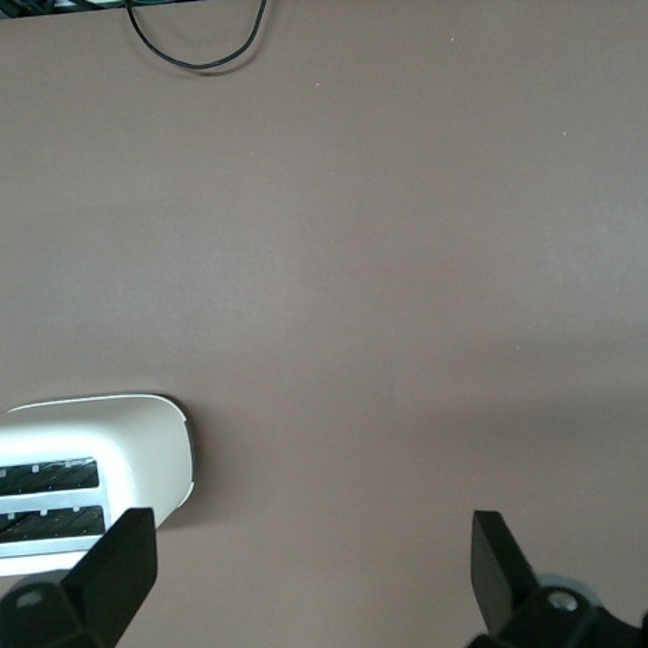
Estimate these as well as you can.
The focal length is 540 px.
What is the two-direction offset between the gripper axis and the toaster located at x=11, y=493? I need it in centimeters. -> Left 29.7 centimeters, down 10.7 centimeters.
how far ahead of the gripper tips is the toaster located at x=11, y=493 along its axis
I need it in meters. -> 0.315 meters.
